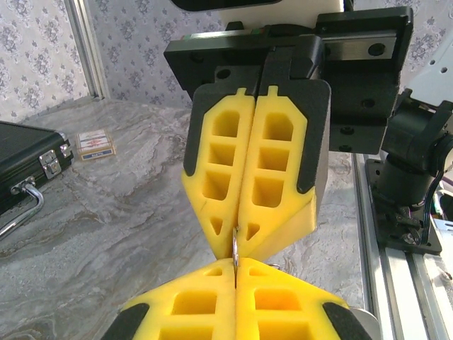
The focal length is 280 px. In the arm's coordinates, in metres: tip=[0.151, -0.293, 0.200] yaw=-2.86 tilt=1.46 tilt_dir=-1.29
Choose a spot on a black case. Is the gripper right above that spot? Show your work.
Black case: at (21, 152)
Spot straight below the gripper: below the image
Gap right in the image ≈ -0.301 m
Gap up in the image ≈ 0.282 m
Image right, in the arm's axes = (cos(yaw), sin(yaw)) = (cos(-2.86), sin(-2.86)) = (-0.961, -0.278)
Image up, in the arm's axes = (-sin(yaw), cos(yaw)) = (0.278, -0.961)
Move = gap right × image right + gap up × image up = -0.301 × (-0.961, -0.278) + 0.282 × (0.278, -0.961) = (0.368, -0.187) m
Target = tip + move = (0.151, -0.293) + (0.368, -0.187) = (0.519, -0.480) m
Length of the move = √(0.368² + (-0.187)²) = 0.413 m
Lined up (within 0.02 m)? 0.413 ≥ 0.02, so no
